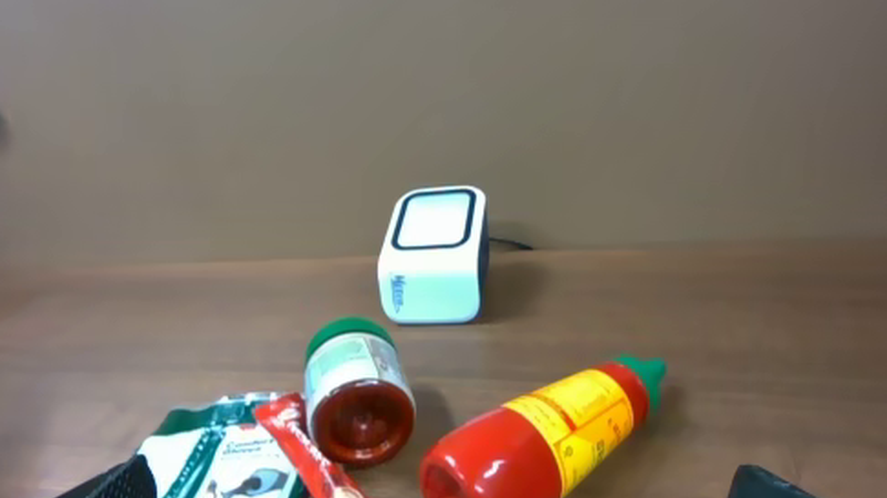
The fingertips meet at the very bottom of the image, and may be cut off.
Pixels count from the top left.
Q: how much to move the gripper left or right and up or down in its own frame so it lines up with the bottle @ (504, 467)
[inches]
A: In the end effector's frame, pointing the fingers straight at the bottle @ (504, 467) calls for a shift of 1.2 inches to the right and 5.0 inches down.
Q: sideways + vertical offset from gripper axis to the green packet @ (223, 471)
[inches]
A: Shift 5.3 inches to the left and 7.4 inches down.
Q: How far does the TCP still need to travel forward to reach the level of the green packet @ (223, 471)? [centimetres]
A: Still 20.7 centimetres.
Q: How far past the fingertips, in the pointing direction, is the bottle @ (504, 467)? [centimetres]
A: Looks like 14.3 centimetres.
